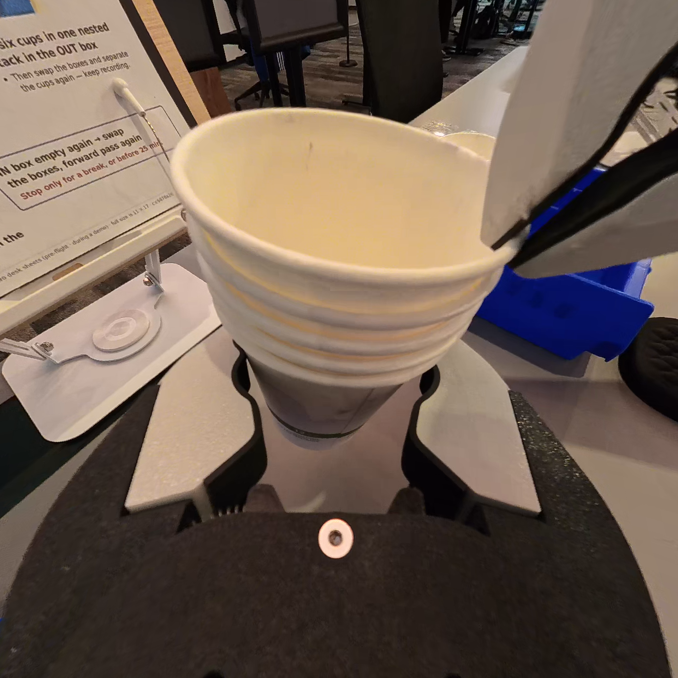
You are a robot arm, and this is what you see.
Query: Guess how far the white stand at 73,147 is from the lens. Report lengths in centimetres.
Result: about 19.6 cm
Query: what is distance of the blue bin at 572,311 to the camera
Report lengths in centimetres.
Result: about 26.0 cm
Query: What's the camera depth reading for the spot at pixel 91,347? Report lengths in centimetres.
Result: about 32.7 cm
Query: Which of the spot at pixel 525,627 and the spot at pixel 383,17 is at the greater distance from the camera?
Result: the spot at pixel 383,17
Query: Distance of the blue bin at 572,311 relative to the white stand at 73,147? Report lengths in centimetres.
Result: about 41.6 cm
